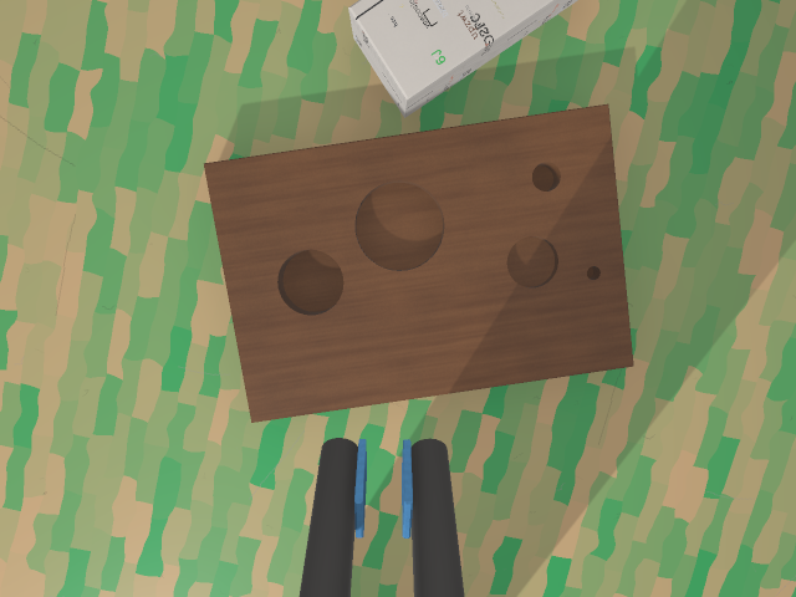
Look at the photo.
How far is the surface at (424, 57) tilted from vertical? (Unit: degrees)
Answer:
approx. 90 degrees
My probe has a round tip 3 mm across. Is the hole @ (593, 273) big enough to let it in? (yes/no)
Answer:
yes
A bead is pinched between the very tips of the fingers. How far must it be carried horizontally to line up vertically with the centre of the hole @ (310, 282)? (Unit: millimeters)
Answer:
approx. 53 mm
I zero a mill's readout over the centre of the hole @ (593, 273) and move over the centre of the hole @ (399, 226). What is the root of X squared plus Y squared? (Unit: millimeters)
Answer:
approx. 87 mm
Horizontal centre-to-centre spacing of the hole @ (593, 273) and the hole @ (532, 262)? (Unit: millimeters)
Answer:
approx. 27 mm
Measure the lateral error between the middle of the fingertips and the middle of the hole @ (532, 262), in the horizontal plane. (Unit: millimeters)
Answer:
approx. 81 mm
